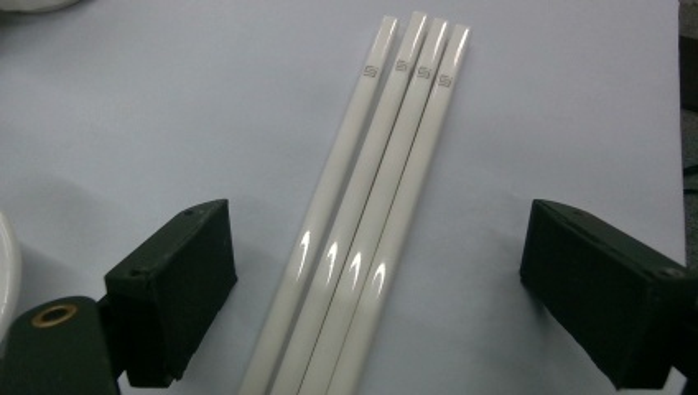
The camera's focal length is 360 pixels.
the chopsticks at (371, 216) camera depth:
10.3 cm
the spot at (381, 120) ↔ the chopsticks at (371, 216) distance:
3.4 cm
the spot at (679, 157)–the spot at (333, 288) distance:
12.4 cm
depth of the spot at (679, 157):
12.0 cm
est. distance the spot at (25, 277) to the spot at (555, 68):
19.0 cm
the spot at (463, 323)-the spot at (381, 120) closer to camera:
The spot at (463, 323)
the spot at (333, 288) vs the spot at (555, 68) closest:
The spot at (333, 288)
